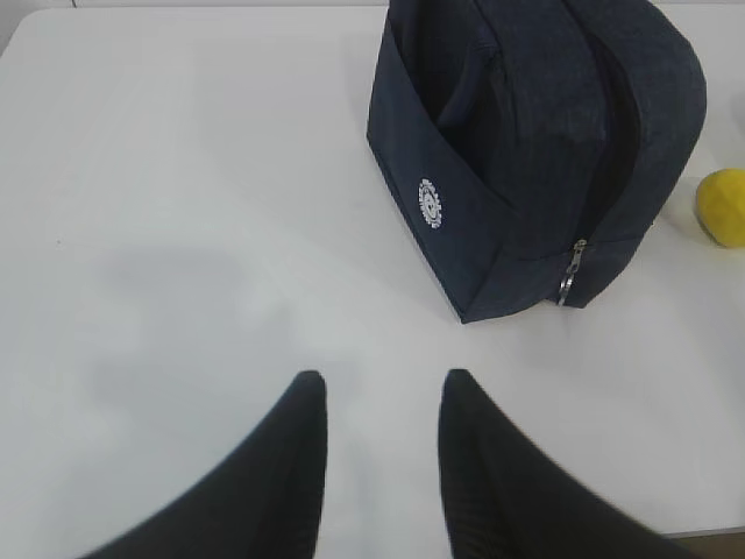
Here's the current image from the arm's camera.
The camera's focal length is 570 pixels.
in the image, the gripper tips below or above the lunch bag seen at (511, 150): Below.
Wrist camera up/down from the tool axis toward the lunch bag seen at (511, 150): Up.
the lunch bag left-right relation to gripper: Right.
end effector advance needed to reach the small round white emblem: 25 centimeters.
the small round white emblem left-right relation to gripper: Right.
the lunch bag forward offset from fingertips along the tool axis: 17 centimeters.
